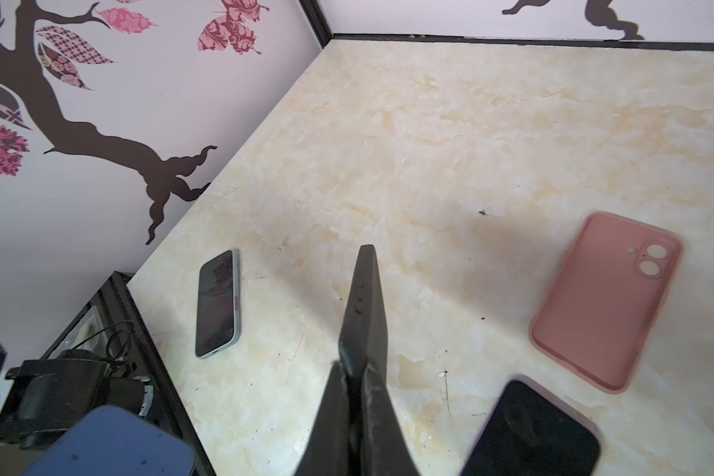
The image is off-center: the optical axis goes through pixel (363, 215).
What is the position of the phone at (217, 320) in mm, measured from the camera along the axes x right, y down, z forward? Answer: (-204, 157, 436)
